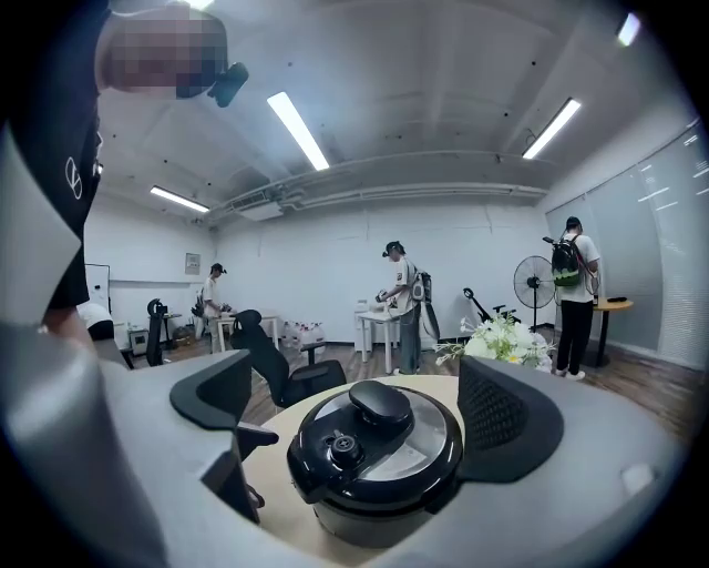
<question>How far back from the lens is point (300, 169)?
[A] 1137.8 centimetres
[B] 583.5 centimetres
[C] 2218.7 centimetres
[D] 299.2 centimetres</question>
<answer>[D] 299.2 centimetres</answer>
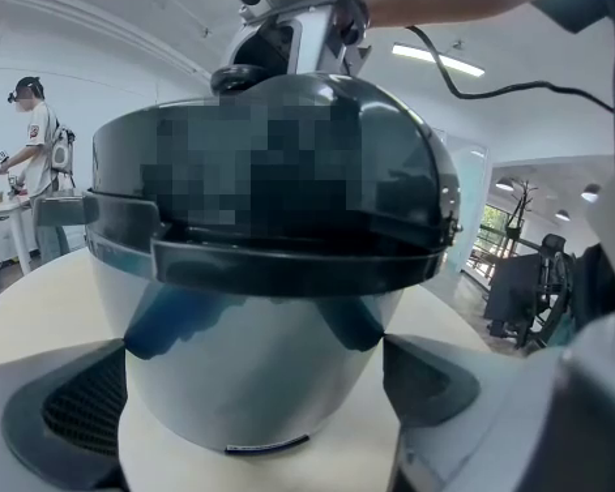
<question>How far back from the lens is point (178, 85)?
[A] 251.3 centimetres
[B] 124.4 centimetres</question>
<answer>[A] 251.3 centimetres</answer>
